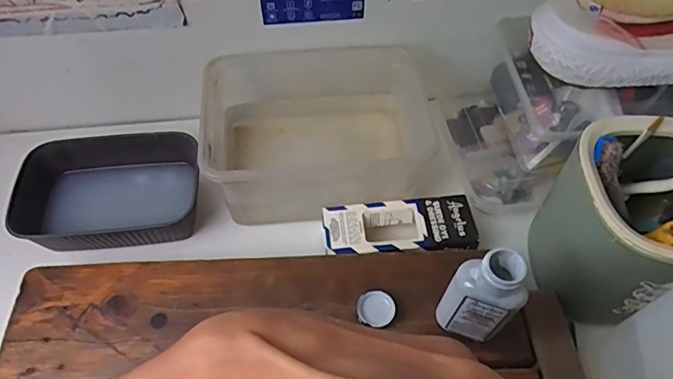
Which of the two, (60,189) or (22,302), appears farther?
(60,189)

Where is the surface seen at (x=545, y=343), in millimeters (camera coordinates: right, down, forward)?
(167, 123, 390)

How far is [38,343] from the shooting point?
384 mm

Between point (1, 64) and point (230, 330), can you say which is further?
point (1, 64)

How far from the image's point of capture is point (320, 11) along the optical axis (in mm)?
479

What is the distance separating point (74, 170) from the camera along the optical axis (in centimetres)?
50.6

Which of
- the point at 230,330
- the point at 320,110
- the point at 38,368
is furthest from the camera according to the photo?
the point at 320,110

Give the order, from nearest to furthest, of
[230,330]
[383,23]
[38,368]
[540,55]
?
[230,330]
[38,368]
[540,55]
[383,23]

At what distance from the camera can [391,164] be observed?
1.491 feet

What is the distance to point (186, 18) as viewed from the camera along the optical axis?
0.47m

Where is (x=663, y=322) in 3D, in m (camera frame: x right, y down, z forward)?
(0.214, 0.087, 0.319)

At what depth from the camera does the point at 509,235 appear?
48.0cm

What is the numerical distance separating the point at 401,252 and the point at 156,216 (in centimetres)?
26.4

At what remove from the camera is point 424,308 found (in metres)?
0.40

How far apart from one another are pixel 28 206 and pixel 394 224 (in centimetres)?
35.3

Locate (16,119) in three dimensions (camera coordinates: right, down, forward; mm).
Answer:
(-456, -99, 693)

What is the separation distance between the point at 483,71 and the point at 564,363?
31.5 cm

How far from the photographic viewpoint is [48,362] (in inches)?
14.60

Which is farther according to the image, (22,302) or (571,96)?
(571,96)

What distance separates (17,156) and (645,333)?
55.7 centimetres

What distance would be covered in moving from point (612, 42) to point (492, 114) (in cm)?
15.0

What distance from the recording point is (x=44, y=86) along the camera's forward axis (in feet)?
1.96

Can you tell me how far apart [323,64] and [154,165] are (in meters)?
0.21
